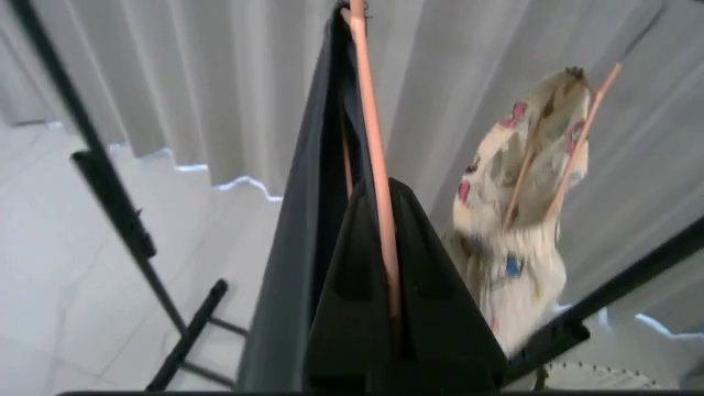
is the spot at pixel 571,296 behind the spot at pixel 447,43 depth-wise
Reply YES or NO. YES
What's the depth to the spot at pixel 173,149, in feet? 5 ft
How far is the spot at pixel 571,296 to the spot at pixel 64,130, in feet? 7 ft
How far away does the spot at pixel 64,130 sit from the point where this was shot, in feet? 5 ft
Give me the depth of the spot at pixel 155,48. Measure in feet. 4 ft
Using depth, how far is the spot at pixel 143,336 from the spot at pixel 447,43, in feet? 4 ft
